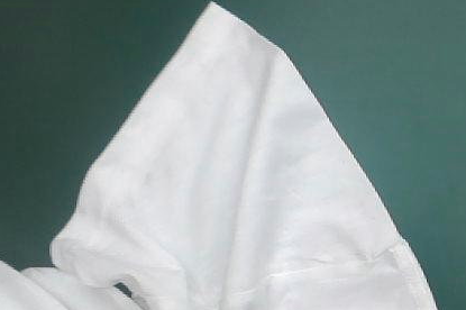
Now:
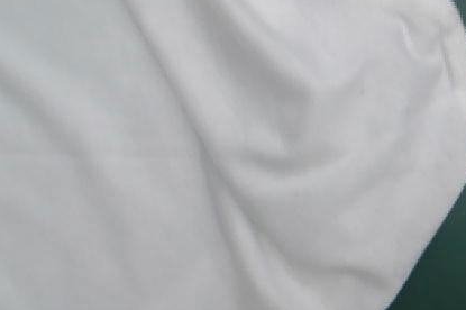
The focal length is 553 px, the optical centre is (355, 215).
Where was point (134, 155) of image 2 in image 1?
out of view
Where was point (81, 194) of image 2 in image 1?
out of view
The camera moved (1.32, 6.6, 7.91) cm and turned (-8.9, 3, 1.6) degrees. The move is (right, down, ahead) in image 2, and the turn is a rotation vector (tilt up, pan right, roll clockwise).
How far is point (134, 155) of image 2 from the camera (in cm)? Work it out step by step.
In image 1: out of view, so can't triangulate
Depth by eye ≈ 25.0 cm
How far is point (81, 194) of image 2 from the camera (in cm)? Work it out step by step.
In image 1: out of view, so can't triangulate
Depth by eye ≈ 25.2 cm
